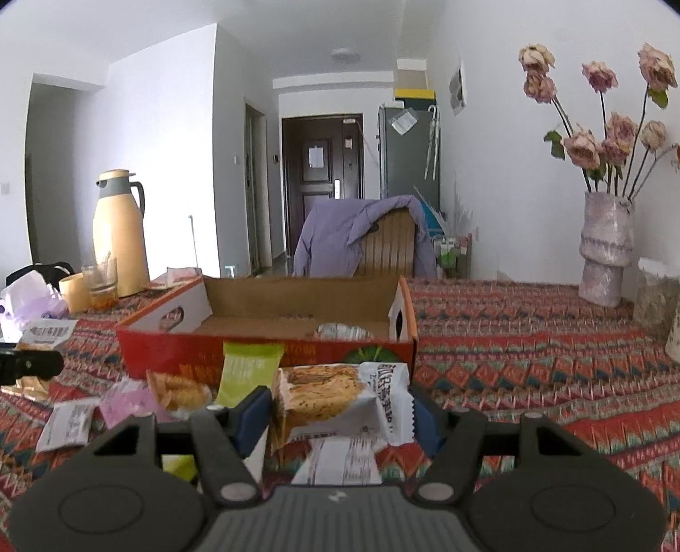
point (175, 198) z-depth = 2.756 m.
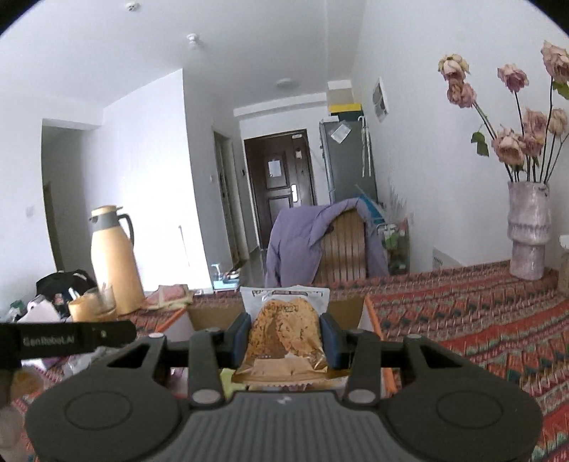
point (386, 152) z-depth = 2.187 m.
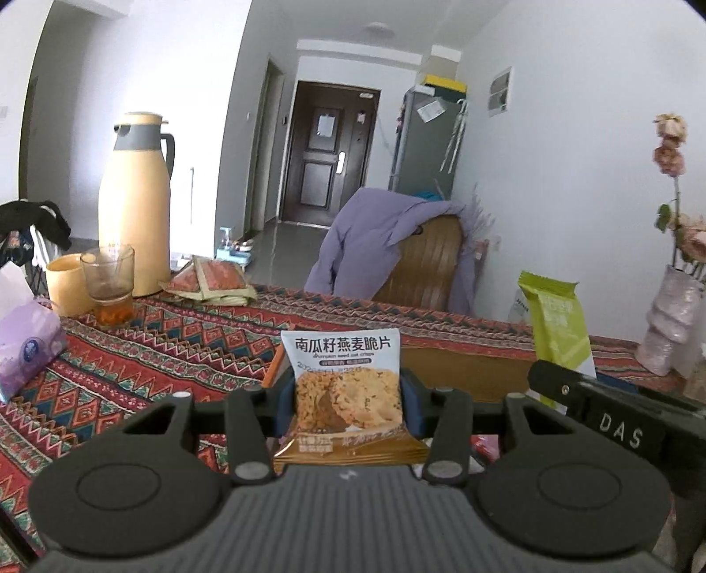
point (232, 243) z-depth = 2.830 m.
